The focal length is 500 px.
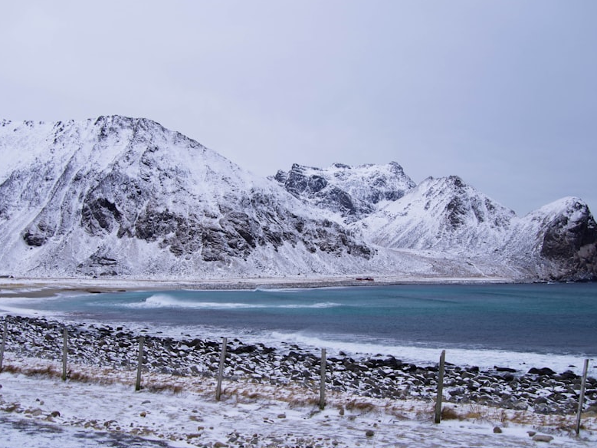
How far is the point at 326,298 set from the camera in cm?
7766

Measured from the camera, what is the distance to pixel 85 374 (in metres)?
19.7

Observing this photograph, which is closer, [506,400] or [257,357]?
[506,400]

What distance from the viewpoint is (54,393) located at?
55.5ft

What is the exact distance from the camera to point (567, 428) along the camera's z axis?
46.2ft

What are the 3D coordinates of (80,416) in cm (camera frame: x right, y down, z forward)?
(-625, 553, 1437)

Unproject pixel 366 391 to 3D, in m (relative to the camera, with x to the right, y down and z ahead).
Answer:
(2.71, 6.66, 19.78)

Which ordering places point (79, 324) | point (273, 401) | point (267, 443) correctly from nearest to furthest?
1. point (267, 443)
2. point (273, 401)
3. point (79, 324)

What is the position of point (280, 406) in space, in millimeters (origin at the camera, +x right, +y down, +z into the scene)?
(-604, 5998, 16399)

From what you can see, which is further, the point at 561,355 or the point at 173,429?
the point at 561,355

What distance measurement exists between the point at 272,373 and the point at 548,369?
13.8m

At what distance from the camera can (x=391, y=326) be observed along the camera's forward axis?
42.5 metres

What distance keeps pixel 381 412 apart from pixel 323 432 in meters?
2.91

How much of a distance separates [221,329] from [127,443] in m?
27.5

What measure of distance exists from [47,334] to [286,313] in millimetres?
25131

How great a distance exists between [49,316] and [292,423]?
123 ft

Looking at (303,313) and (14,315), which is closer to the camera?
(14,315)

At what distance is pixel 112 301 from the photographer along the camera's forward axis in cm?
6409

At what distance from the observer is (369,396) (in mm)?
18142

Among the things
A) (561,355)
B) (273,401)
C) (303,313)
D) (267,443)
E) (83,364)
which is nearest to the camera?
(267,443)

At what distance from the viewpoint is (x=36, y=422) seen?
530 inches

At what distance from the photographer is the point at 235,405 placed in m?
16.3

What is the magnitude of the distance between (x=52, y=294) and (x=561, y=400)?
7053 cm
